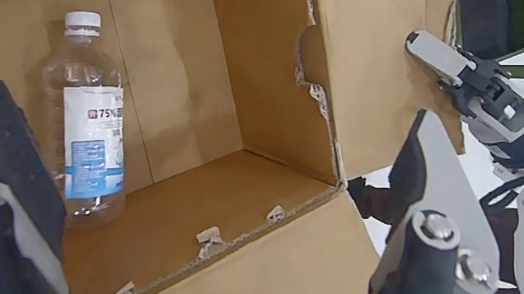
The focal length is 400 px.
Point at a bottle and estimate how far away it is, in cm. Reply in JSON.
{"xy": [78, 116], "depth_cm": 32.0}
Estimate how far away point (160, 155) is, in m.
0.416
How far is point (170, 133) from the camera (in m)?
0.420
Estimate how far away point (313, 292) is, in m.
0.293
